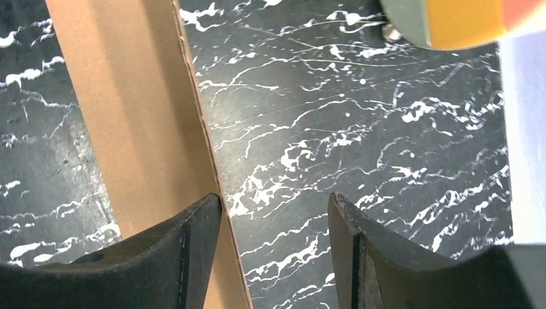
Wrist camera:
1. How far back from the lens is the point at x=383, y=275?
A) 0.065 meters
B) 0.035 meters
A) 0.065 meters
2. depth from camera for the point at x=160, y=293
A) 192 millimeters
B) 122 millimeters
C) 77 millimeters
C) 77 millimeters
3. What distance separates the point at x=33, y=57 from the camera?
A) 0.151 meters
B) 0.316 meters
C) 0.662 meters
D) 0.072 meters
B) 0.316 meters
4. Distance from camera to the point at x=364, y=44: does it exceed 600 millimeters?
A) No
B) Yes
A) No
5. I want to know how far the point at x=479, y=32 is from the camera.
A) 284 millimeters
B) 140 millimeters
A) 284 millimeters
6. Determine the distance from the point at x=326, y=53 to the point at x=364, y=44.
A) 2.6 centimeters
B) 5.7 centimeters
B) 5.7 centimeters
